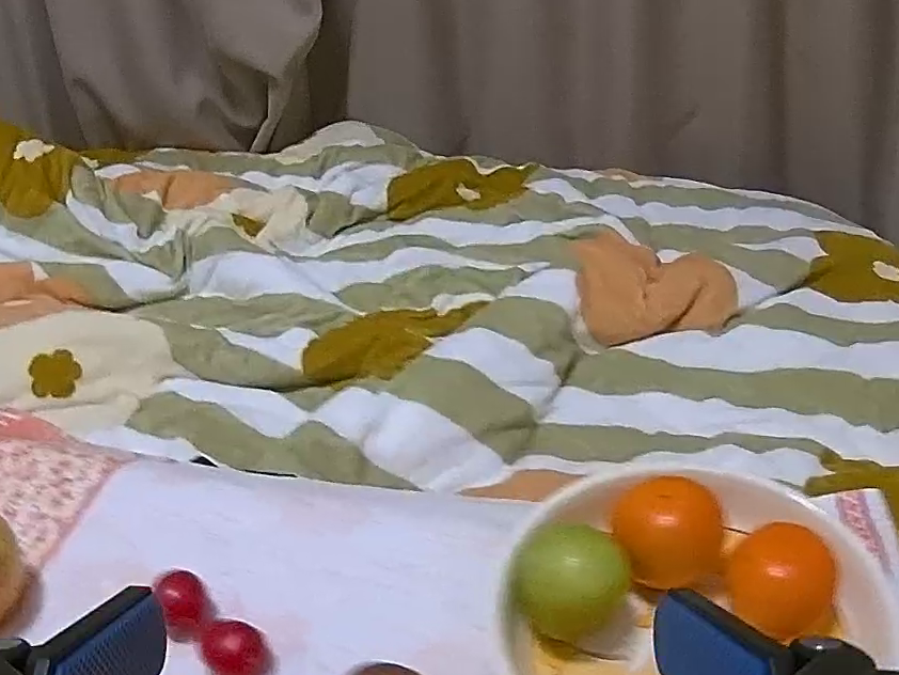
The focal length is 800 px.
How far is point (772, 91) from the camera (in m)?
1.26
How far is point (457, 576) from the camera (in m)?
0.40
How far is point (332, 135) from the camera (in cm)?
139.1
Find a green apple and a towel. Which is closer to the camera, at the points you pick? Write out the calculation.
Green apple: at (570, 581), depth ≈ 33.8 cm
Towel: at (351, 563), depth ≈ 41.5 cm
Depths: 33.8 < 41.5
Closer: green apple
